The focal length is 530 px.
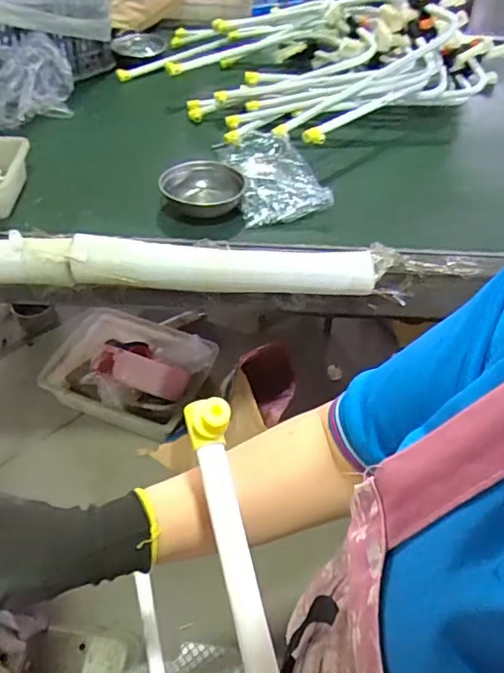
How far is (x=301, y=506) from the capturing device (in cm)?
37.6

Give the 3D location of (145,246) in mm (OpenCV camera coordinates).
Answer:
(-176, -148, 883)

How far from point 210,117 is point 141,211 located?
0.959ft

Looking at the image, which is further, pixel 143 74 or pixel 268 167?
pixel 143 74

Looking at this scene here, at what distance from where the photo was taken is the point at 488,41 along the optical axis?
1.42 meters

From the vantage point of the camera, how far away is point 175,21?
1.81m

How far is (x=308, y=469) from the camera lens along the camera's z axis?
37.0 centimetres

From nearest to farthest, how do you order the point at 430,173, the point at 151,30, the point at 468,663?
the point at 468,663 → the point at 430,173 → the point at 151,30

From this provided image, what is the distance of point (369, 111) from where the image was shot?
1179 millimetres

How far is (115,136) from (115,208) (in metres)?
0.25

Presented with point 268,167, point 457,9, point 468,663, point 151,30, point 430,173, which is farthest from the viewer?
point 151,30

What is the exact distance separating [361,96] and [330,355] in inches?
33.74

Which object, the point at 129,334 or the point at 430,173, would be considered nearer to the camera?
the point at 430,173

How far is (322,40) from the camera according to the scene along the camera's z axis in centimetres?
149.1

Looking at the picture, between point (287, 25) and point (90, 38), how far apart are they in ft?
1.81

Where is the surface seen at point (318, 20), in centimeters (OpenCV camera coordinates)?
(18.4, -87.8, 149.1)

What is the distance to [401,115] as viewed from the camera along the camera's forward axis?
4.032 ft

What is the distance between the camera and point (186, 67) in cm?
137.1

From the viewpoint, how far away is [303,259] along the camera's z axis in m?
0.86

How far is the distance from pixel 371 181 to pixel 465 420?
1.01 metres

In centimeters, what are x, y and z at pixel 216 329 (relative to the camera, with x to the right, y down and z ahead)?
(-12.4, -2.5, 188.4)

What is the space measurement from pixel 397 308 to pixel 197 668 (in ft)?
2.71
